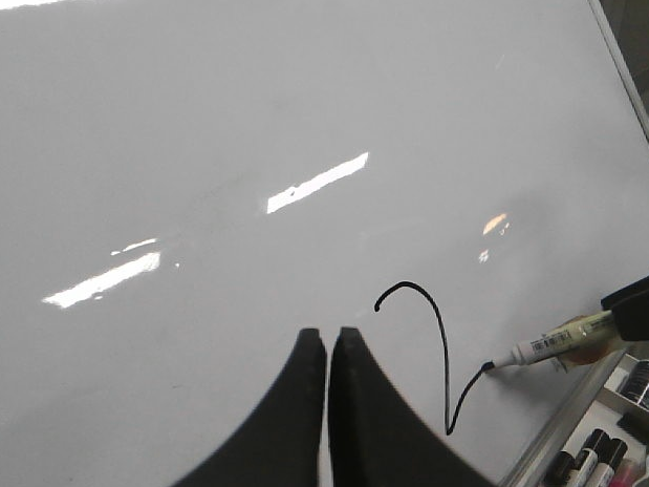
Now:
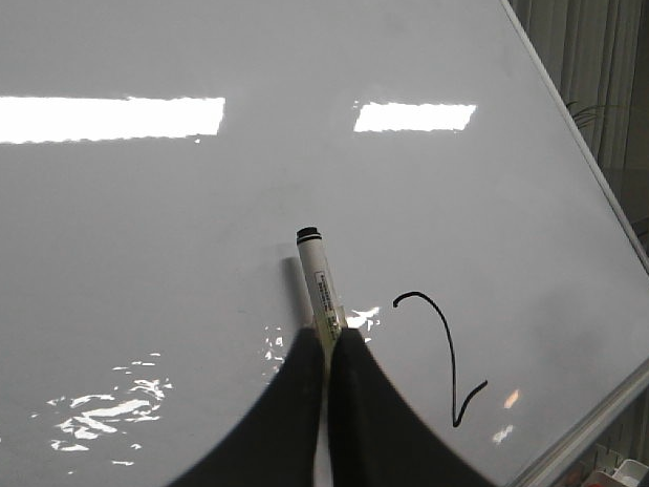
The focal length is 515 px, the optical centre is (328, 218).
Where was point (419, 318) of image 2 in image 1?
[407, 314]
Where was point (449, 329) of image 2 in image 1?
[440, 316]
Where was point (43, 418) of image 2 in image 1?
out of view
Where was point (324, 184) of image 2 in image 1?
[278, 161]
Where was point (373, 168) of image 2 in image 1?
[344, 118]
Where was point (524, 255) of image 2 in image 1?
[530, 189]
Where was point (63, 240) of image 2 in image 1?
out of view
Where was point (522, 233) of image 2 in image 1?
[528, 160]
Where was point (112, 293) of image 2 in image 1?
out of view
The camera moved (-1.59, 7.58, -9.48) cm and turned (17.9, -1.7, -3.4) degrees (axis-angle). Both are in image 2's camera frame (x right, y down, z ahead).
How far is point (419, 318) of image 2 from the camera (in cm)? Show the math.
Match in image 1: (407, 314)
Lens distortion: small
With the camera's turn undone = (407, 314) rotated by (-17.9, 1.7, 3.4) degrees = (422, 504)
Disparity in y = 504 - 318 = 186 px
Pixels from centre = 504 - 218 = 286 px
Depth = (focal length · move down - pixels from centre · move ahead) / disparity = (515 · 7.58 - 286 · (-9.48)) / 186 = (3903.7 - (-2711.28)) / 186 = 6614.98 / 186 = 35.6 cm
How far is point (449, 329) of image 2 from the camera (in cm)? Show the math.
Match in image 1: (440, 316)
Lens distortion: small
With the camera's turn undone = (440, 316) rotated by (-17.9, 1.7, 3.4) degrees = (459, 509)
Disparity in y = 509 - 329 = 180 px
Pixels from centre = 509 - 218 = 291 px
Depth = (focal length · move down - pixels from centre · move ahead) / disparity = (515 · 7.58 - 291 · (-9.48)) / 180 = (3903.7 - (-2758.68)) / 180 = 6662.38 / 180 = 37.0 cm
